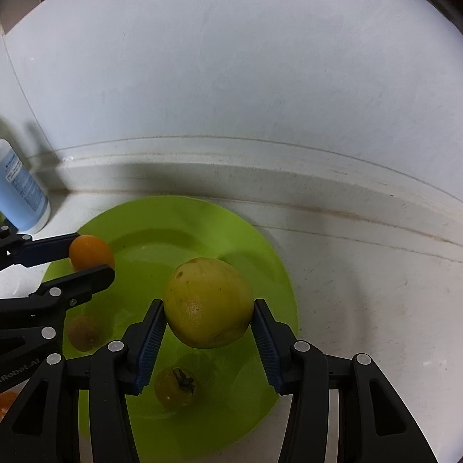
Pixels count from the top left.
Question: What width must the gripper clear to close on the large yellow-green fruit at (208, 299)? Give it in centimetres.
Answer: ~4.5 cm

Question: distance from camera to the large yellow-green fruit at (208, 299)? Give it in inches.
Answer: ~3.9 in

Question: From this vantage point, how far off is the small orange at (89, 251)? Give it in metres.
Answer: ~0.138 m

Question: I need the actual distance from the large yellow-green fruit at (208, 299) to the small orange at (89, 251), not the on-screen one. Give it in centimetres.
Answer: ~9.5 cm

